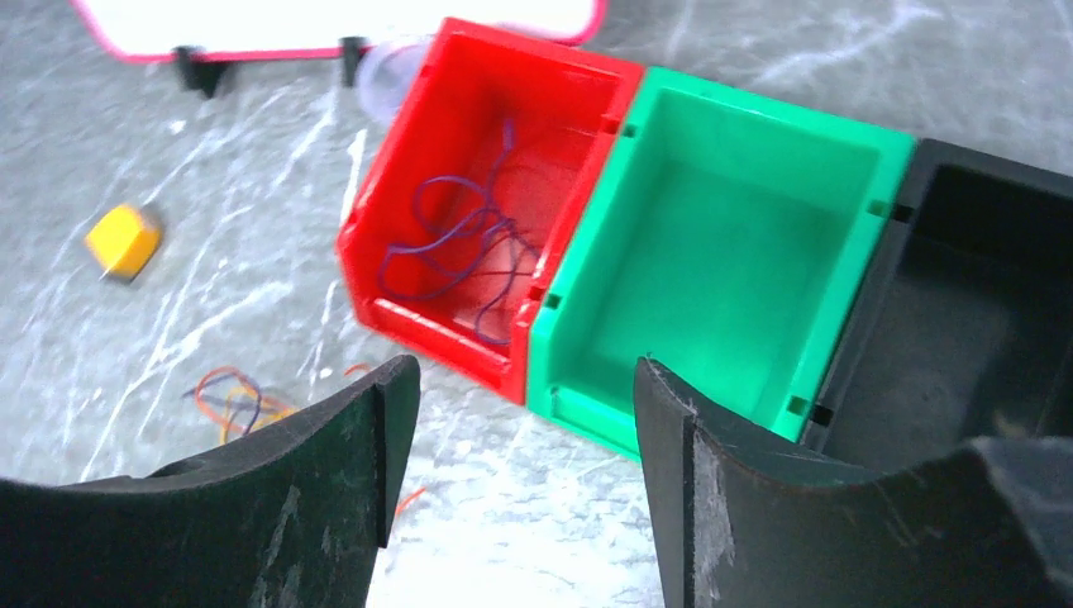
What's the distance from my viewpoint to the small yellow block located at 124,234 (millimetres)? Estimated at 415 millimetres.
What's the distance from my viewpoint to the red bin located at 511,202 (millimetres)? Estimated at 355 millimetres.
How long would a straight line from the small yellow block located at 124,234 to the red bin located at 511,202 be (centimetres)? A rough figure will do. Roughly 31 centimetres.
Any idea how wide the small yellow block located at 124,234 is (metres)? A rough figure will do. 0.05 metres wide.
